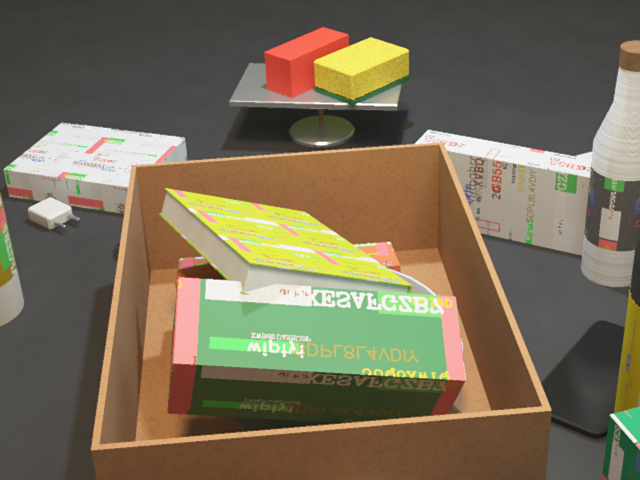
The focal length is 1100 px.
what is distance between the box seen at (521, 190) and the spot at pixel (137, 361)
Roughly is fine.
Answer:
Measured point to point, the box seen at (521, 190) and the spot at pixel (137, 361) are 418 millimetres apart.
Need depth of the phone seen at (587, 381) from the camera. Roughly is fine.
Answer:
The phone seen at (587, 381) has a depth from the camera of 919 millimetres.
Would you say the box seen at (521, 190) or the spot at pixel (255, 473) is farther from the camera?
Answer:
Depth comparison of the box seen at (521, 190) and the spot at pixel (255, 473): the farther is the box seen at (521, 190).
Measure the straight-line distance from the phone seen at (587, 381) to the charger seen at (51, 214). Roughly is fine.
Answer:
The vector from the phone seen at (587, 381) to the charger seen at (51, 214) has a length of 594 millimetres.
In this image, which is closer: the charger seen at (51, 214) or the spot at pixel (596, 434)?
Answer:
Checking the charger seen at (51, 214) against the spot at pixel (596, 434), the one with less depth is the spot at pixel (596, 434).
Find the depth of the spot at pixel (137, 361). Roughly is fine.
Answer:
The range from the camera to the spot at pixel (137, 361) is 939 millimetres.
Estimate how far from the lens the spot at pixel (95, 362) is. Roughly is fine.
Answer:
From where the picture was taken, the spot at pixel (95, 362) is about 982 millimetres away.
Given the spot at pixel (635, 128) and the spot at pixel (271, 408), return the one closer to the camera.
Answer:
Depth-wise, of the spot at pixel (635, 128) and the spot at pixel (271, 408), the nearer is the spot at pixel (271, 408).
